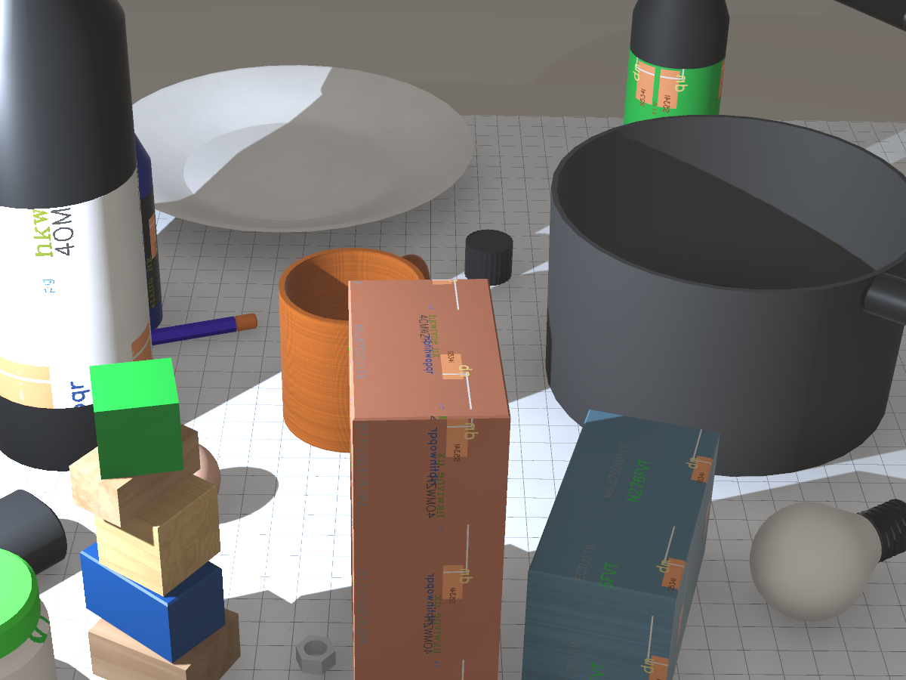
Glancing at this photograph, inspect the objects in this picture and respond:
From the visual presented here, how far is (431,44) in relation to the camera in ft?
10.671

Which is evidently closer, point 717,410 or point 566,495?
point 566,495

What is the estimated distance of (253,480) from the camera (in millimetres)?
923

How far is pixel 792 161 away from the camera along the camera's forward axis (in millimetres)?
1037

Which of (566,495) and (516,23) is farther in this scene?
(516,23)

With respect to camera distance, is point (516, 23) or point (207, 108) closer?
point (207, 108)

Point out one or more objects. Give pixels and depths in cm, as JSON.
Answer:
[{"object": "bulb", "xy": [823, 555], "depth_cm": 80.8}, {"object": "cap", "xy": [488, 256], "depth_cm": 108.1}]

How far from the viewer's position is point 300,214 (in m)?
1.155

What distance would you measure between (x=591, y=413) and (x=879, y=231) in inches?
9.88

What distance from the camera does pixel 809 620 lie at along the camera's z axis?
82.7cm

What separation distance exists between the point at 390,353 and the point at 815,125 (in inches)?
26.22

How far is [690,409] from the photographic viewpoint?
3.005 feet

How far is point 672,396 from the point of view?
0.915 meters

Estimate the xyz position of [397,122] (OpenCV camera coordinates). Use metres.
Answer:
(-0.039, -0.154, 1.255)

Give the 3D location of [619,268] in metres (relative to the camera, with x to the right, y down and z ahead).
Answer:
(0.084, -0.036, 0.895)

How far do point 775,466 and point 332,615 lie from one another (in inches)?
9.99

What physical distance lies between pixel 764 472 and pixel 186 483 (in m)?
0.327

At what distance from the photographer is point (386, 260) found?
3.154 feet
